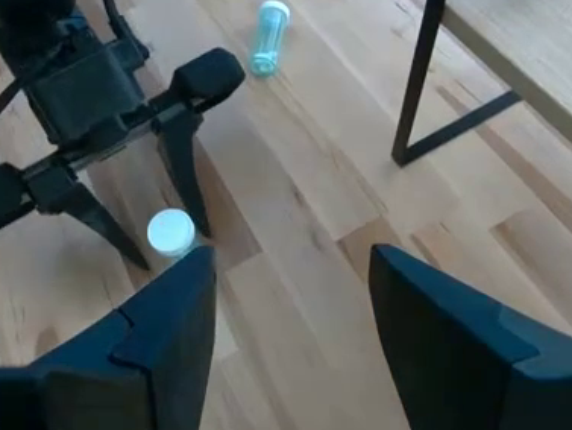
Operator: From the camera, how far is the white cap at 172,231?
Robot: roughly 11.0 in
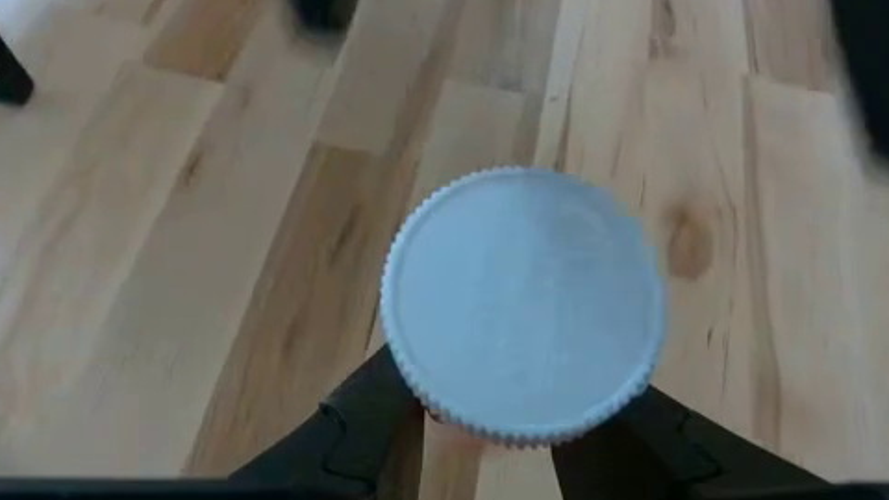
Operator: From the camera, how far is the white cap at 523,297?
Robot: roughly 2.7 in
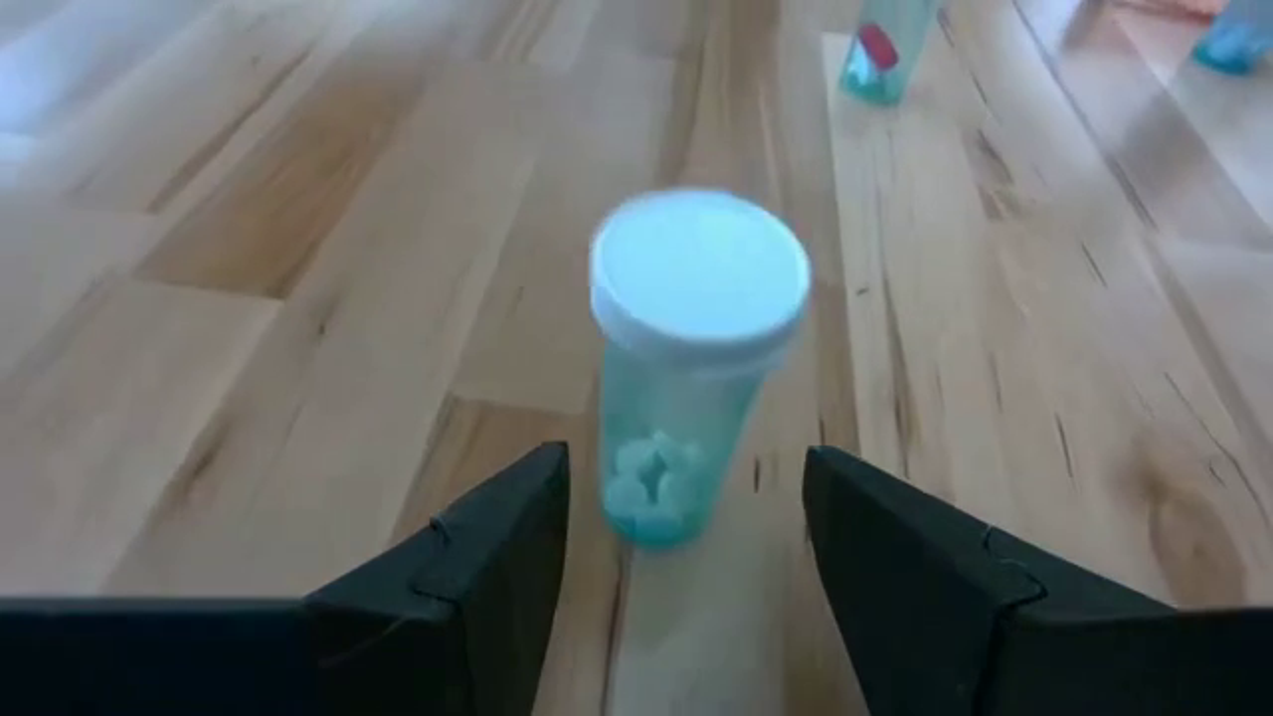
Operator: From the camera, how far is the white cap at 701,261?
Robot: roughly 3.0 in
